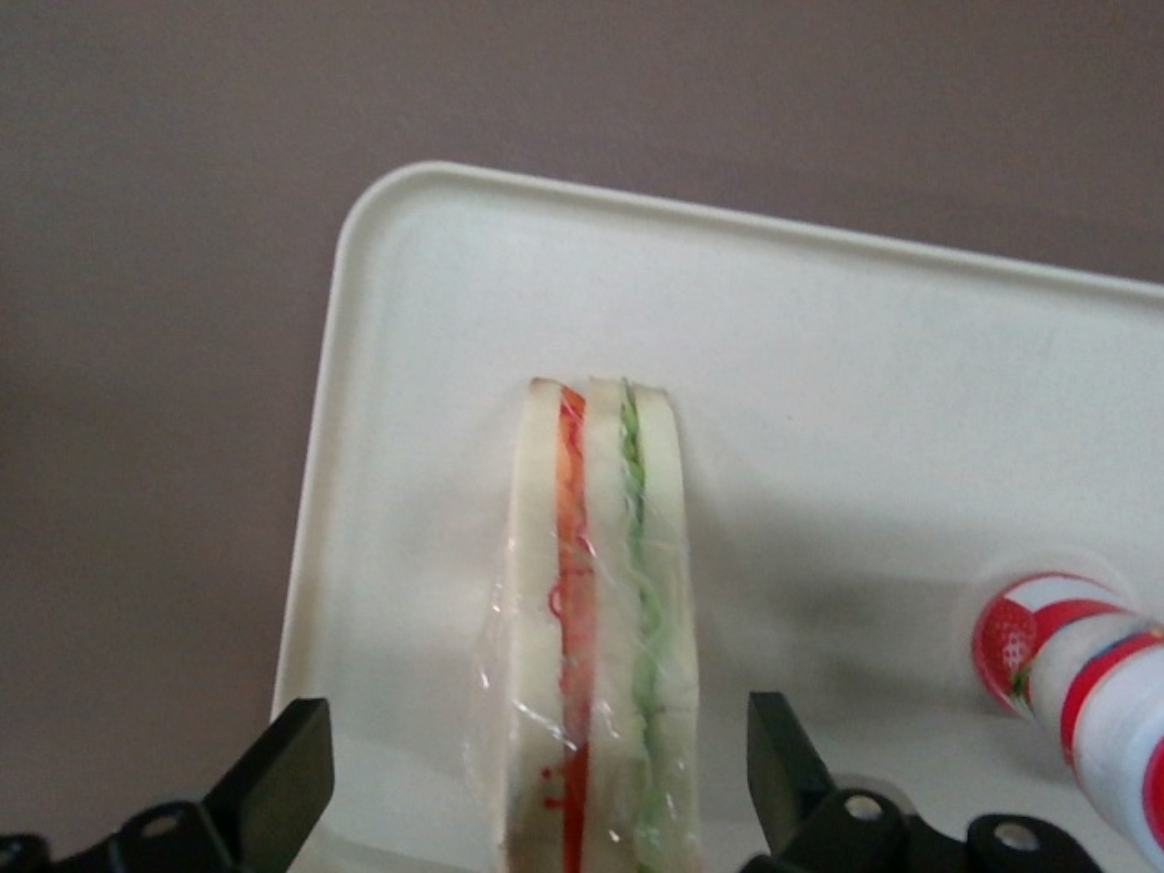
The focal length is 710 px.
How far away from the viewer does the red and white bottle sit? ~7.4 inches
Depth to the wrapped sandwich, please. ~6.4 inches
